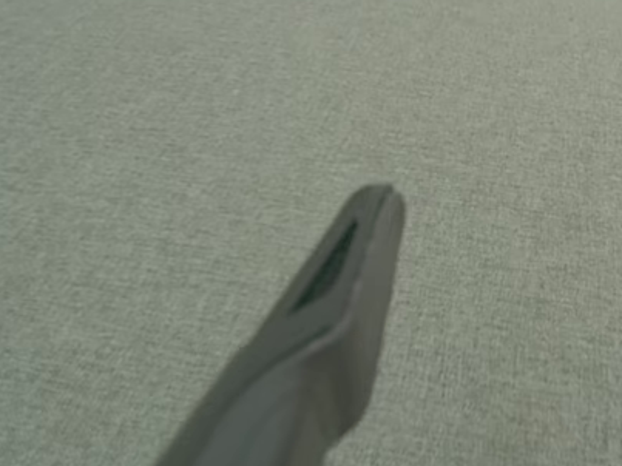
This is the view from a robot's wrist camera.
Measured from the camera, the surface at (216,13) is 35.2 centimetres away.
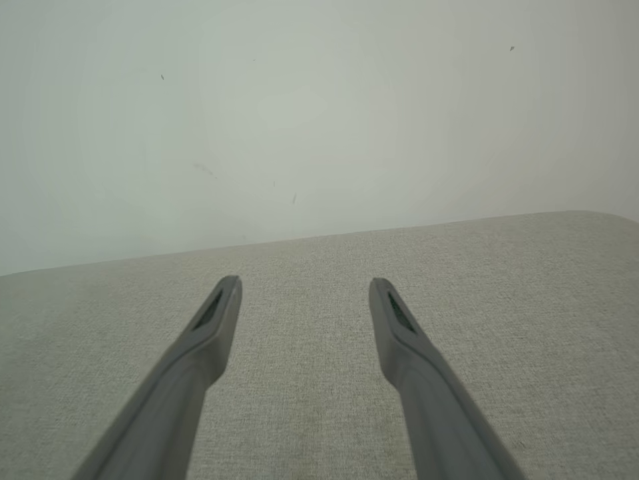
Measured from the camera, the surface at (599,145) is 55.1 centimetres away.
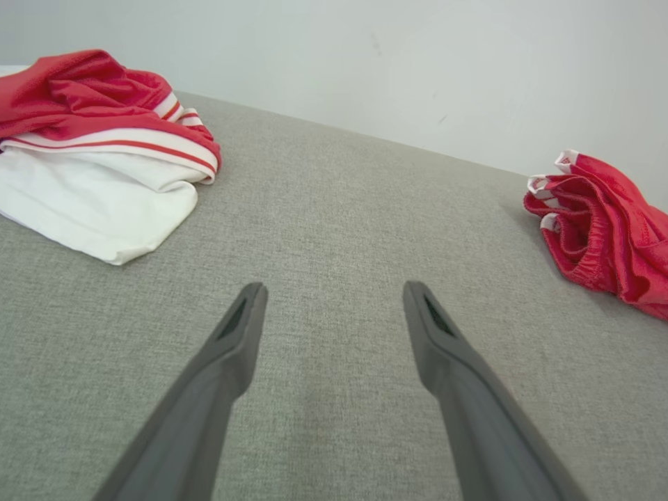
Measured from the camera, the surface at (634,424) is 19.3 centimetres away.
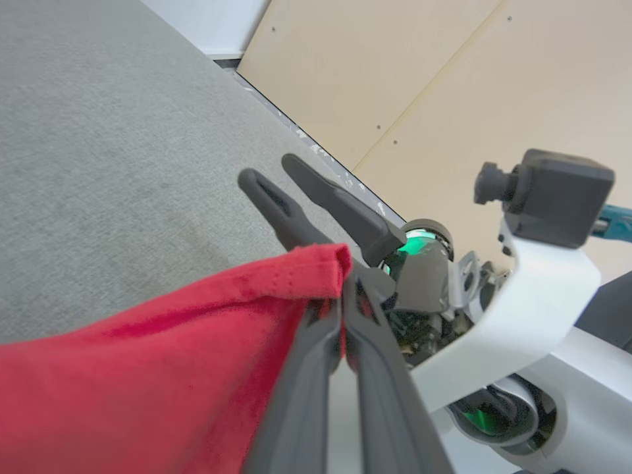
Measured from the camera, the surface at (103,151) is 24.7 centimetres away.
